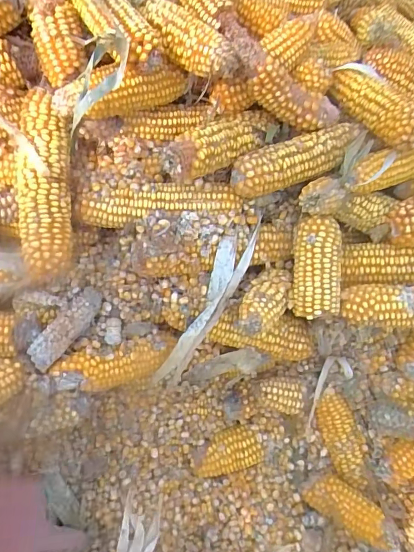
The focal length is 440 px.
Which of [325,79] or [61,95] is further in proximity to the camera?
[325,79]

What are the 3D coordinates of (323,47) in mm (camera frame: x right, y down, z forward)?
(147, -290, 555)

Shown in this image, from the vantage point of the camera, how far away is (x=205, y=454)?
1.681 feet

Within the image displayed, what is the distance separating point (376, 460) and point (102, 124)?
0.469 metres

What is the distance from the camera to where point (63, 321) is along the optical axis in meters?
0.452

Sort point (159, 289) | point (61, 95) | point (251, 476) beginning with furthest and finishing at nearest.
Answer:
point (251, 476), point (159, 289), point (61, 95)

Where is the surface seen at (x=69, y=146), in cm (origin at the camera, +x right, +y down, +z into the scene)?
(-13.7, -12.9, 43.7)

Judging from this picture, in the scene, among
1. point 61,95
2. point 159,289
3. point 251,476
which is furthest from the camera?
point 251,476

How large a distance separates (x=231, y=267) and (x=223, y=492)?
26.7cm

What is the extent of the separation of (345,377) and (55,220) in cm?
36.2

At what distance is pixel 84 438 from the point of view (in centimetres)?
51.5

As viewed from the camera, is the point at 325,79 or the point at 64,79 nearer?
the point at 64,79

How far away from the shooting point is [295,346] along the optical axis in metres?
0.496

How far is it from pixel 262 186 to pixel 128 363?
0.236m

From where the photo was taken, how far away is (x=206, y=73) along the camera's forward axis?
43.1 cm

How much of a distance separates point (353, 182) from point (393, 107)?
3.47 inches

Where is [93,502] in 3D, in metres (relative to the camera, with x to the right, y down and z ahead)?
(-0.128, 0.255, 0.492)

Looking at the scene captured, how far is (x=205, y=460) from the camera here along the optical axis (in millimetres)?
511

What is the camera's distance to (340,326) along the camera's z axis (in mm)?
478

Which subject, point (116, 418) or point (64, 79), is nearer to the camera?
point (64, 79)

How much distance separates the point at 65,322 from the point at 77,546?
0.211 metres

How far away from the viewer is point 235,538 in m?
0.487

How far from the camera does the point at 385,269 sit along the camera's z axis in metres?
0.480
